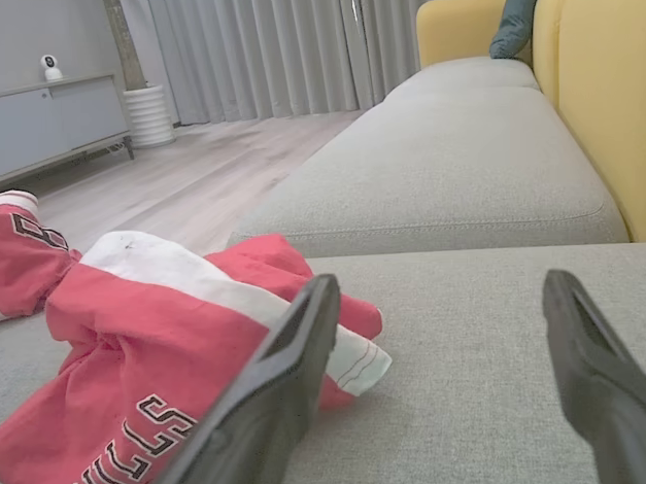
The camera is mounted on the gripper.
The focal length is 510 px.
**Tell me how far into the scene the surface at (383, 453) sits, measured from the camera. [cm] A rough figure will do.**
25 cm

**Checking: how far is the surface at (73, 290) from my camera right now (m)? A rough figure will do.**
0.27 m

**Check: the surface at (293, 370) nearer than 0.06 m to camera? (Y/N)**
N

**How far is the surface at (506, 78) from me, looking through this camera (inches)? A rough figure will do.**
66 in

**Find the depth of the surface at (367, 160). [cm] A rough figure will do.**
85 cm

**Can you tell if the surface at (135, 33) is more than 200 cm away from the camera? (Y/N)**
Y

